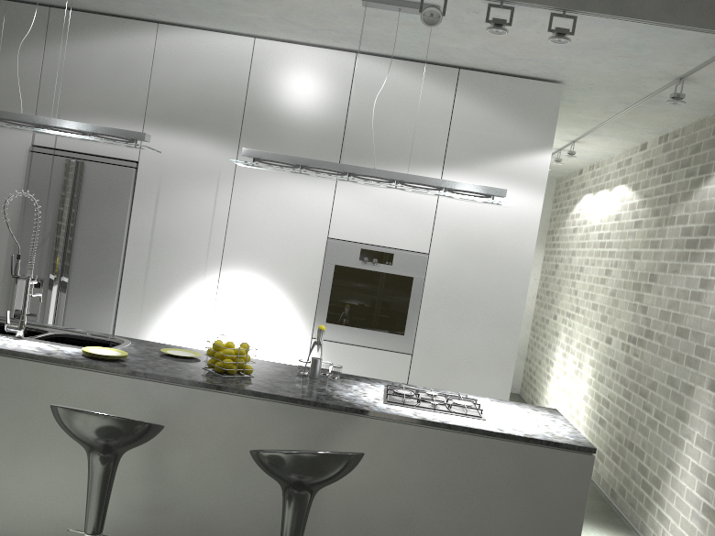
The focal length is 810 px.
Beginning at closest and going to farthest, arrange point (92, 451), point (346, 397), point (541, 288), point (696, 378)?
point (92, 451)
point (346, 397)
point (696, 378)
point (541, 288)

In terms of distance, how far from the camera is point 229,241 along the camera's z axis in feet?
18.4

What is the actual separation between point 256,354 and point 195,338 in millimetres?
435

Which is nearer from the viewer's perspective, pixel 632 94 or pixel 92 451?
pixel 92 451

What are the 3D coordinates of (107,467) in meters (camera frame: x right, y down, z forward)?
(-1.01, 0.81, 3.26)

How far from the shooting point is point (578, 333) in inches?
333

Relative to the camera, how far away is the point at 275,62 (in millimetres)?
5555

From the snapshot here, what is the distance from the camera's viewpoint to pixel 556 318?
9649 mm

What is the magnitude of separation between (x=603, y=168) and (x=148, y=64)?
5031mm

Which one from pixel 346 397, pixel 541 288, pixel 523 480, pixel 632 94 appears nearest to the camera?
pixel 523 480

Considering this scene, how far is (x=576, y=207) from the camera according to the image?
962 centimetres

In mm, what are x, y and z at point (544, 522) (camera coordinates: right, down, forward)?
(845, 1154, 3654)

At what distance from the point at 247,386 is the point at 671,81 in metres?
3.22

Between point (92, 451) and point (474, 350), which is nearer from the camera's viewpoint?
point (92, 451)

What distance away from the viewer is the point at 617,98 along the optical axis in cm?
573

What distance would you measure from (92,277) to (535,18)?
3.36 meters

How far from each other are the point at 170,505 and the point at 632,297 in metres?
4.52

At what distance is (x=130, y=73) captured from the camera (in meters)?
5.60

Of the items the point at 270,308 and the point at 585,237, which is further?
the point at 585,237

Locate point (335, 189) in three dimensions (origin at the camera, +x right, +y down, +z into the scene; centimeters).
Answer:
(-15, -54, 557)

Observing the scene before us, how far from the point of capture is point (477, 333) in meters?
5.54

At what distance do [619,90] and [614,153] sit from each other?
281cm

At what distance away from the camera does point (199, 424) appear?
12.2 feet
